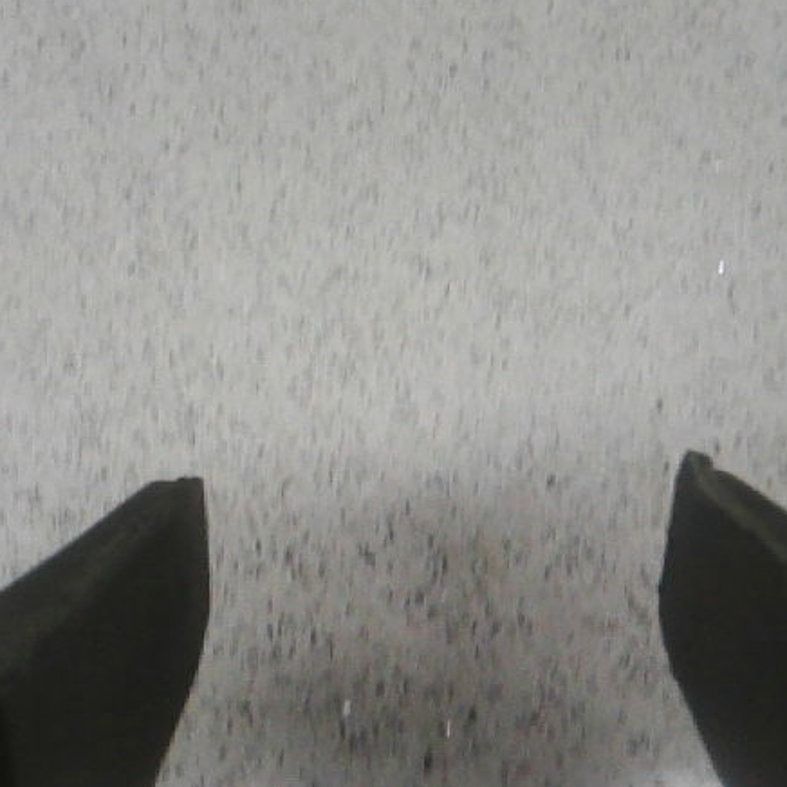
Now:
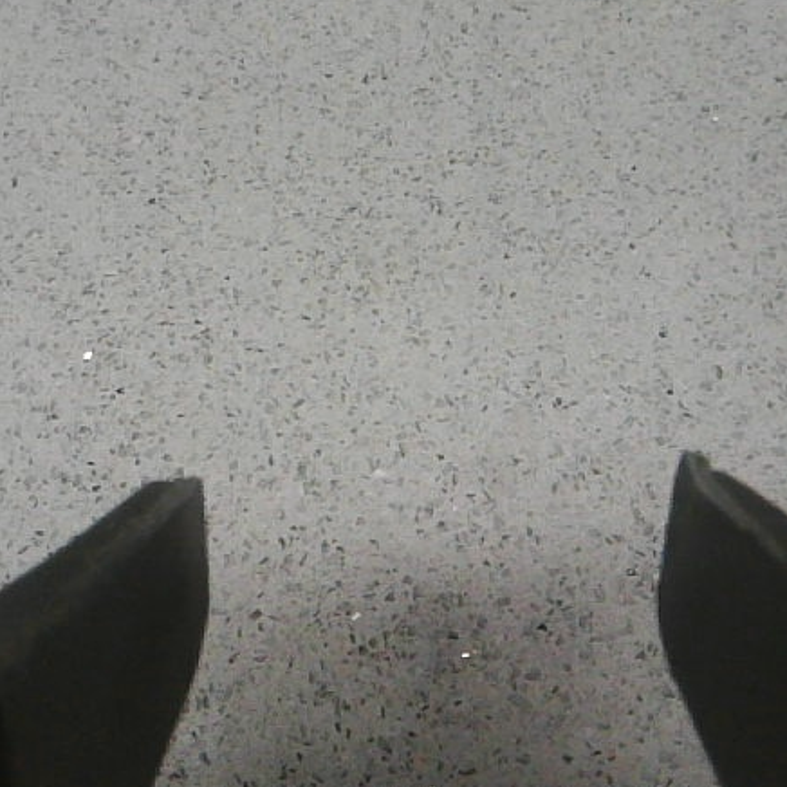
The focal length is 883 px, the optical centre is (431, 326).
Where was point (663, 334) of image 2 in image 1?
[660, 410]
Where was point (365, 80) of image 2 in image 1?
[351, 129]
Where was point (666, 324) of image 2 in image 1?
[664, 397]
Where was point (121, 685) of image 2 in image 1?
on the gripper
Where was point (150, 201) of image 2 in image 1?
[130, 268]
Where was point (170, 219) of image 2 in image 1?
[151, 287]
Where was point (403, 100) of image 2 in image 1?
[390, 150]
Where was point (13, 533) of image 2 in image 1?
out of view
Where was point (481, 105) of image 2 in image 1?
[471, 155]
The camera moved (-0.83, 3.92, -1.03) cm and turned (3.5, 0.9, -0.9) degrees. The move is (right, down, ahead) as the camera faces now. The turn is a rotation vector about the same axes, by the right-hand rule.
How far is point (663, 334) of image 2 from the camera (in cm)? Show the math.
Match in image 1: (660, 410)
Lens distortion: small
Without the rotation = (660, 410) rotated by (-3.5, -0.9, 0.9) degrees = (645, 468)
Parallax in y = 468 - 334 = 134 px
Pixels from centre = 468 - 326 = 142 px
Depth = (focal length * move down - pixels from centre * move ahead) / parallax = (883 * 3.92 - 142 * (-1.03)) / 134 = (3461.36 - (-146.26)) / 134 = 3607.62 / 134 = 26.9 cm
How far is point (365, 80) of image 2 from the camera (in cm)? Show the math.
Match in image 1: (351, 129)
Lens distortion: small
Without the rotation = (351, 129) rotated by (-3.5, -0.9, 0.9) degrees = (341, 183)
Parallax in y = 183 - 80 = 103 px
Pixels from centre = 183 - 326 = -143 px
Depth = (focal length * move down - pixels from centre * move ahead) / parallax = (883 * 3.92 - (-143) * (-1.03)) / 103 = (3461.36 - 147.29) / 103 = 3314.07 / 103 = 32.2 cm
